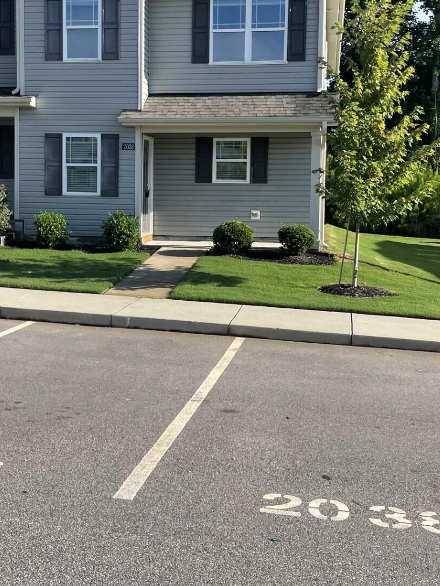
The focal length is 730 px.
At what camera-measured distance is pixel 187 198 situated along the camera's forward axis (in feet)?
61.9

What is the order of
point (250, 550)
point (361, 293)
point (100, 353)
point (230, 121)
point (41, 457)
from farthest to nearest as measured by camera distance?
point (230, 121) > point (361, 293) > point (100, 353) > point (41, 457) > point (250, 550)

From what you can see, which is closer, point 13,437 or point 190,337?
point 13,437

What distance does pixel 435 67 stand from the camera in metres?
33.2

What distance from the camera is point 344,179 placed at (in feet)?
40.7

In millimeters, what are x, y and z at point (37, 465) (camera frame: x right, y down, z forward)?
(-1234, 1162, 4946)

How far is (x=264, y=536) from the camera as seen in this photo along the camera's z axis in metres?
4.13

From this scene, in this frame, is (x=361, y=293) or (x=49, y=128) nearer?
(x=361, y=293)

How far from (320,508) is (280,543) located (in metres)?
0.55

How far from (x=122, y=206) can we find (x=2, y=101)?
3.83 meters

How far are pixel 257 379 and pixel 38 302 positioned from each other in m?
4.93

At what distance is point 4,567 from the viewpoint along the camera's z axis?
11.9ft

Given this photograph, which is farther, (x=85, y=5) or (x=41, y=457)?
(x=85, y=5)

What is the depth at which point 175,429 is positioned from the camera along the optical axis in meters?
5.88

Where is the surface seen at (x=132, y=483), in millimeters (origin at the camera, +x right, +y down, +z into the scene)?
(-568, 1224, 4750)

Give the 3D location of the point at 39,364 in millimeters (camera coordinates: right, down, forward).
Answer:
(-1959, 772, 7881)

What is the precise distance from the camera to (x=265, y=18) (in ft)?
58.6

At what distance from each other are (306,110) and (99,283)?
7.06m

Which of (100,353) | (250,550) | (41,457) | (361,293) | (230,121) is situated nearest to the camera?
(250,550)

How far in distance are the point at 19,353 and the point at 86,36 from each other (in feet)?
37.8

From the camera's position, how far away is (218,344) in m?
9.57

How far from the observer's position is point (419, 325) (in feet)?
35.4

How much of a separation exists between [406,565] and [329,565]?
41 cm
